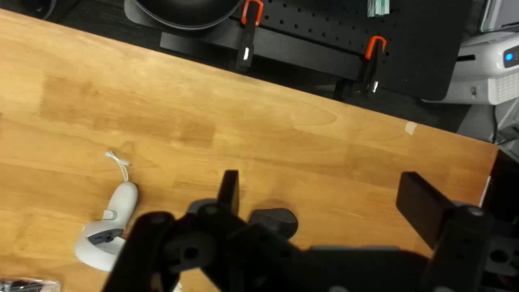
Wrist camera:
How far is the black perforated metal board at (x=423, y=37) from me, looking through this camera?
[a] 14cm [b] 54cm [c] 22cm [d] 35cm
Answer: [b] 54cm
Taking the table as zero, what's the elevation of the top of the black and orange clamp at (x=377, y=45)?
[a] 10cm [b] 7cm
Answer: [b] 7cm
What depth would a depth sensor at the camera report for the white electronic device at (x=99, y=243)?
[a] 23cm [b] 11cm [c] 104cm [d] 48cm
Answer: [d] 48cm
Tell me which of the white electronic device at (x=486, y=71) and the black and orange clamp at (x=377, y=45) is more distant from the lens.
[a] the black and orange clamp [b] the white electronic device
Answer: [b] the white electronic device
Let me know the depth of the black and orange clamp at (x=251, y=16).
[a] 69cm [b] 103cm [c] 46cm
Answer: [c] 46cm
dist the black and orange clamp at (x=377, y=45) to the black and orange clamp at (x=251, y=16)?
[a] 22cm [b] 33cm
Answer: [a] 22cm
